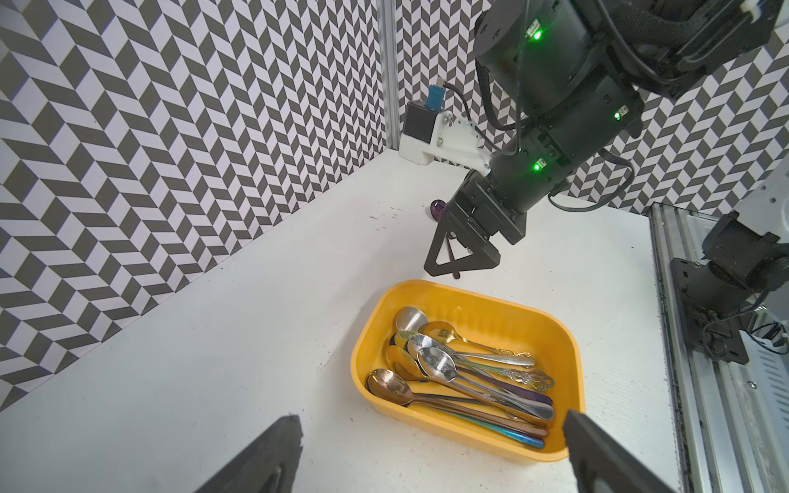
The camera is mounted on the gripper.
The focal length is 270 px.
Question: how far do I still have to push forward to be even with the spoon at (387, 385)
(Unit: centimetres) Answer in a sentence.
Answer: Along the tool axis, the spoon at (387, 385) sits beyond the tool tip by 15.6 centimetres.

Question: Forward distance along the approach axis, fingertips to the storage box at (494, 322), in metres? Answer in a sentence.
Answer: The fingertips would come level with the storage box at (494, 322) after a forward move of 0.232 metres.

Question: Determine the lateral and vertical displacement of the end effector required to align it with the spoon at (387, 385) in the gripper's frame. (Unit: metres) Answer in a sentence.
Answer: The sideways and vertical offset from the gripper's axis to the spoon at (387, 385) is 0.028 metres to the left and 0.172 metres down.

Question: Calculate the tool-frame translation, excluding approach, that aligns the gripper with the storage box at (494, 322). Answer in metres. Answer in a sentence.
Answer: To center the storage box at (494, 322) on the tool axis, the gripper moves 0.110 metres to the right and 0.149 metres down.

